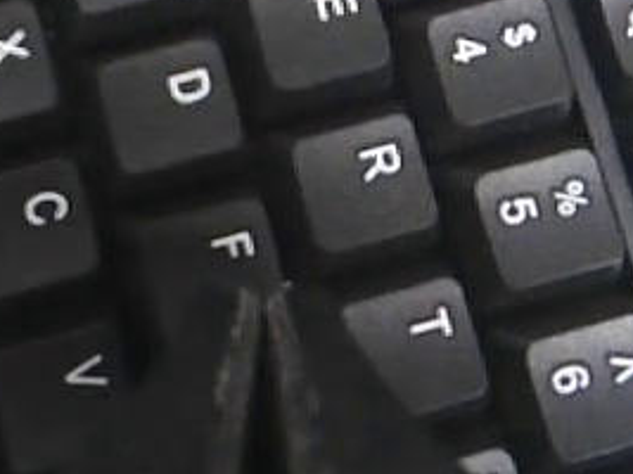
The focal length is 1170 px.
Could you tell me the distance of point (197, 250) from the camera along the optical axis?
129mm

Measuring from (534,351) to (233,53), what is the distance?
0.154 feet

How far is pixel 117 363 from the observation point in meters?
0.127

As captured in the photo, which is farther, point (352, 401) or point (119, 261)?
point (119, 261)

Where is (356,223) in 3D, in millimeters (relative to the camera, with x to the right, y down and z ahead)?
(4, -1, 130)

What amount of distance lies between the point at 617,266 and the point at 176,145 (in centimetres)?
5.1

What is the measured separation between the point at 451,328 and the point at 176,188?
0.111ft

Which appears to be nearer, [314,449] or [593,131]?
[314,449]

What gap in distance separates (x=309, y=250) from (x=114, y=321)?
23mm

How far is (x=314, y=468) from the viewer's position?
0.270ft

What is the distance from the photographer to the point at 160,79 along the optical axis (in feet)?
0.424

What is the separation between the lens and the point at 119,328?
0.421 feet

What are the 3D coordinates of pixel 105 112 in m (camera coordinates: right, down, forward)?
(-0.024, -0.014, 0.128)

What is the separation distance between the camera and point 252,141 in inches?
5.21

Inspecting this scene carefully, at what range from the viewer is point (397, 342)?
130 mm

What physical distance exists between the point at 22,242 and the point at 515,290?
0.054 m

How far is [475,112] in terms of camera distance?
0.433ft

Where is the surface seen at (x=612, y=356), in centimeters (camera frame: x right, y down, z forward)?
(3.2, 1.3, 13.2)

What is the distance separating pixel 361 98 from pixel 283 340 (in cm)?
4.0

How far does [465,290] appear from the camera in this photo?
0.439ft
